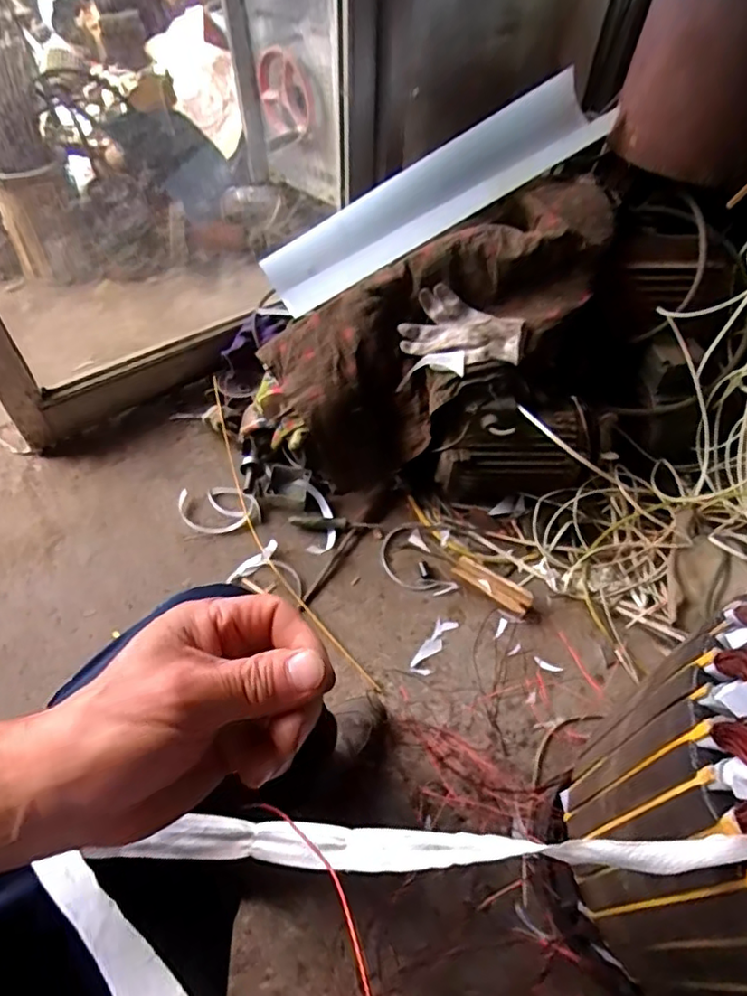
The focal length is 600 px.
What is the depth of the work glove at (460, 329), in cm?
97.1
